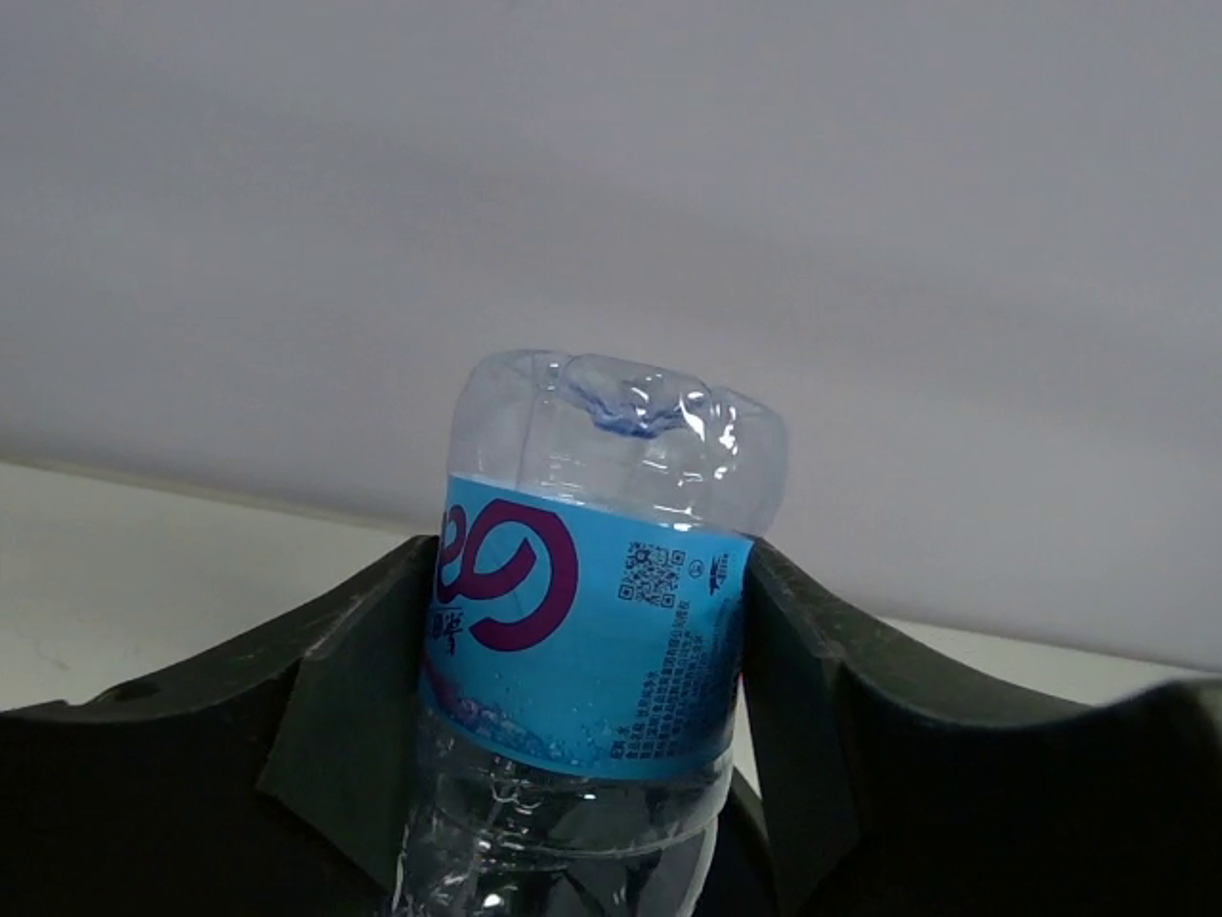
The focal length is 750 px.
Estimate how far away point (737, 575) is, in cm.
12.3
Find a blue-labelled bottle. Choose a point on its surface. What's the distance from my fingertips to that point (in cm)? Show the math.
Where the fingertips would meet: pixel (586, 551), depth ≈ 14.9 cm
Blue-labelled bottle: pixel (613, 482), depth ≈ 11.8 cm
Ahead = object depth - fingertip depth = 11.8 - 14.9 = -3.1 cm
Right of the fingertips ≈ 0.5 cm
Down from the fingertips ≈ -1.4 cm
Straight-line distance = √(ahead² + right² + down²) = √((-3.1)² + 0.5² + (-1.4)²) = 3.4 cm
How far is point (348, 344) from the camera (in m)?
0.450
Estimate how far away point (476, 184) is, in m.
0.381
